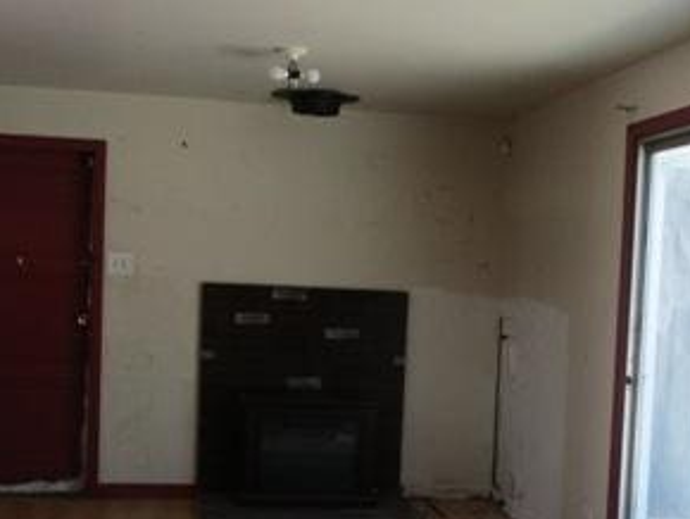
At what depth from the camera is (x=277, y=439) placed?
6148 mm

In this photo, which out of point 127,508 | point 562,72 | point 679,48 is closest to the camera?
point 679,48

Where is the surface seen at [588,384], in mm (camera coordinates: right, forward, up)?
(1163, 5104, -592)

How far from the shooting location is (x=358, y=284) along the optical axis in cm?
667

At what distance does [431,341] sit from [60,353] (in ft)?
7.14

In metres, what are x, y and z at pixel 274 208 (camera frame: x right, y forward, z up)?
(-0.40, 6.61, 0.29)

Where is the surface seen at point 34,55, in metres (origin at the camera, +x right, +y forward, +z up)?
(-1.45, 5.52, 0.95)

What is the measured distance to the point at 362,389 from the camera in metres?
6.64

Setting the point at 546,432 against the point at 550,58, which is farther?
the point at 546,432

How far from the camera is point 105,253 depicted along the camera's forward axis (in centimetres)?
650

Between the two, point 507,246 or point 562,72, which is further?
point 507,246

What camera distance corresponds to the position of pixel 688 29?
409 centimetres

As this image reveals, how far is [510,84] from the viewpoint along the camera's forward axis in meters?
5.51

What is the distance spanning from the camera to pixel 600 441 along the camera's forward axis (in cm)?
491

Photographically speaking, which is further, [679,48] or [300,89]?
[300,89]

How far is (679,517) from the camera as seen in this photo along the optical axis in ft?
14.1

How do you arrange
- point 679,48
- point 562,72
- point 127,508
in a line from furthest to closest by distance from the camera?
1. point 127,508
2. point 562,72
3. point 679,48

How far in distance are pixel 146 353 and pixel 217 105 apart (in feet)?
4.90

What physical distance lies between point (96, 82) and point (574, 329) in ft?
9.49

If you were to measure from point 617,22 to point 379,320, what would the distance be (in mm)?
2977

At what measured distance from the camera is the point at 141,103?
6.54 metres

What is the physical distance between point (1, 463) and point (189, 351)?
1.25 meters

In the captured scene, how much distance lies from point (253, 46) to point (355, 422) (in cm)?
226
